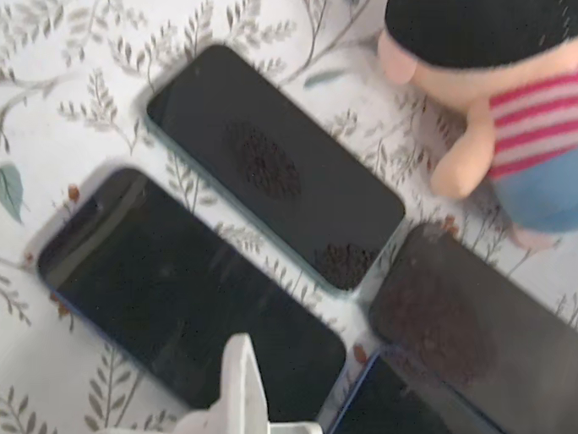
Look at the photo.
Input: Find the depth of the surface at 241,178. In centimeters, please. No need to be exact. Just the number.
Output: 30
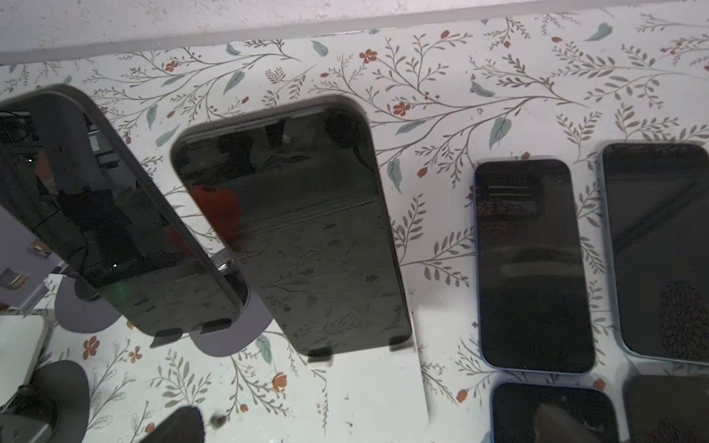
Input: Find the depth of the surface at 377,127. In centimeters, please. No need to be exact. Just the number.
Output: 33
